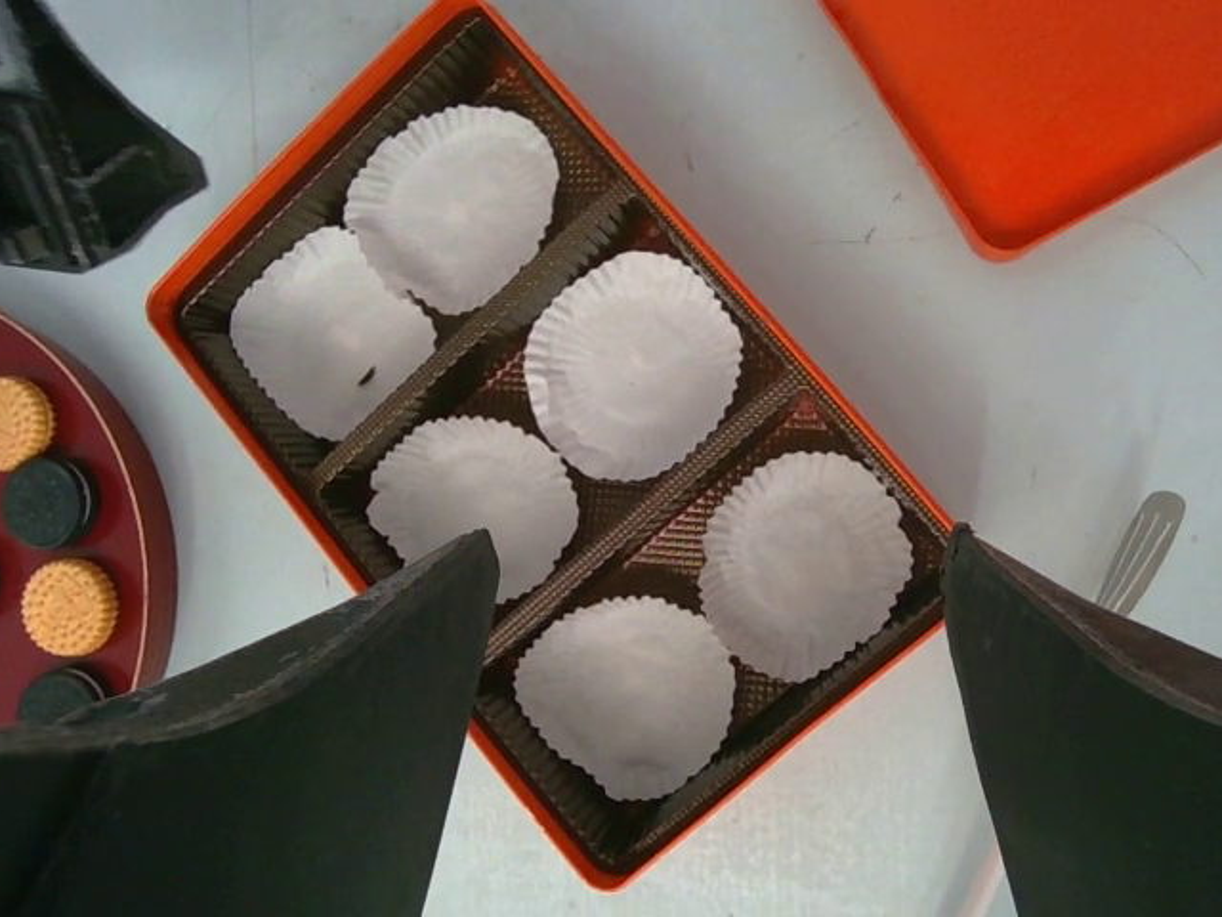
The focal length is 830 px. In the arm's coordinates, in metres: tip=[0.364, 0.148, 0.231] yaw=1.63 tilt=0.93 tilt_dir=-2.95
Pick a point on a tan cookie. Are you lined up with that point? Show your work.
Tan cookie: at (67, 597)
Where the gripper would land if lowered vertically: (804, 510)
Error right in the image ≈ -0.361 m
Error up in the image ≈ -0.047 m
Image right, in the arm's axes = (cos(yaw), sin(yaw)) = (cos(1.63), sin(1.63)) = (-0.059, 0.998)
Image up, in the arm's axes = (-sin(yaw), cos(yaw)) = (-0.998, -0.059)
Move = error right * image right + error up * image up = -0.361 * (-0.059, 0.998) + (-0.047) * (-0.998, -0.059) = (0.068, -0.358) m
Target = tip + move = (0.364, 0.148) + (0.068, -0.358) = (0.432, -0.210) m
Length of the move = sqrt(0.068^2 + (-0.358)^2) = 0.364 m
Lined up (within 0.02 m)? 0.364 >= 0.02, so no
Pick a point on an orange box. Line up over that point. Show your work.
Orange box: at (457, 62)
Where the gripper would land if lowered vertically: (804, 510)
Error right in the image ≈ -0.146 m
Error up in the image ≈ 0.192 m
Image right, in the arm's axes = (cos(yaw), sin(yaw)) = (cos(1.63), sin(1.63)) = (-0.059, 0.998)
Image up, in the arm's axes = (-sin(yaw), cos(yaw)) = (-0.998, -0.059)
Move = error right * image right + error up * image up = -0.146 * (-0.059, 0.998) + 0.192 * (-0.998, -0.059) = (-0.183, -0.157) m
Target = tip + move = (0.364, 0.148) + (-0.183, -0.157) = (0.181, -0.009) m
Length of the move = sqrt((-0.183)^2 + (-0.157)^2) = 0.241 m
Already lined up (within 0.02 m)? 0.241 >= 0.02, so no
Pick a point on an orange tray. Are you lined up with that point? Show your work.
Orange tray: at (1058, 96)
Where the gripper would land if lowered vertically: (804, 510)
Error right in the image ≈ 0.109 m
Error up in the image ≈ 0.177 m
Image right, in the arm's axes = (cos(yaw), sin(yaw)) = (cos(1.63), sin(1.63)) = (-0.059, 0.998)
Image up, in the arm's axes = (-sin(yaw), cos(yaw)) = (-0.998, -0.059)
Move = error right * image right + error up * image up = 0.109 * (-0.059, 0.998) + 0.177 * (-0.998, -0.059) = (-0.183, 0.098) m
Target = tip + move = (0.364, 0.148) + (-0.183, 0.098) = (0.181, 0.246) m
Length of the move = sqrt((-0.183)^2 + 0.098^2) = 0.208 m
Lined up (within 0.02 m)? 0.208 >= 0.02, so no
